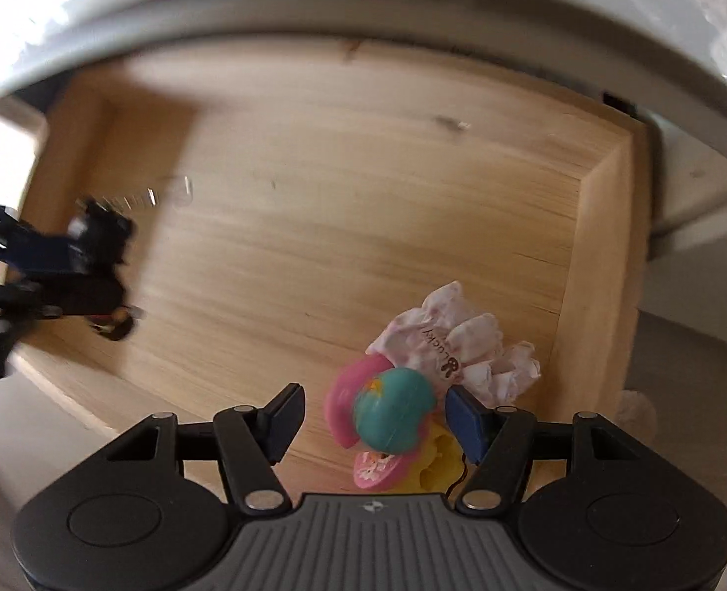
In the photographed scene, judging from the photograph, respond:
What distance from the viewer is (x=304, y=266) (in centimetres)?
20.5

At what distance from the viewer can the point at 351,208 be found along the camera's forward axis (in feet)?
0.662

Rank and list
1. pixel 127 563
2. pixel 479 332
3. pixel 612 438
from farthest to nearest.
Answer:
pixel 479 332
pixel 612 438
pixel 127 563

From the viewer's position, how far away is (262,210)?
209 mm

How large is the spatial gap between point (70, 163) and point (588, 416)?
36.8 cm

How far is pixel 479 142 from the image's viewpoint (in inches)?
7.59

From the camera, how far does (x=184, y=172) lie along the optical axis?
21.9cm

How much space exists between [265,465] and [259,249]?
16.0 centimetres

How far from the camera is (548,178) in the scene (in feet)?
0.612

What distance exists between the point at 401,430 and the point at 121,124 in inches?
12.33

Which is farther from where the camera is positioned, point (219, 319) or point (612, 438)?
point (219, 319)

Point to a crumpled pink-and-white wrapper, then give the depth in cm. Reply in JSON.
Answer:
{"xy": [461, 356], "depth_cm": 15.8}

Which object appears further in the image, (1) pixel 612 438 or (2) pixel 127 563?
(1) pixel 612 438

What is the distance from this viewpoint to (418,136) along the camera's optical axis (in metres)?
0.199

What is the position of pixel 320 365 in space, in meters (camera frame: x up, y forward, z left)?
(-0.039, 0.201, 0.024)

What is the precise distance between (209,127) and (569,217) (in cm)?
23.9

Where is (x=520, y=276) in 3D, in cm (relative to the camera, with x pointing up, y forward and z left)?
(1.0, 18.7, -8.6)

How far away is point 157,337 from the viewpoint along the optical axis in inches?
8.56
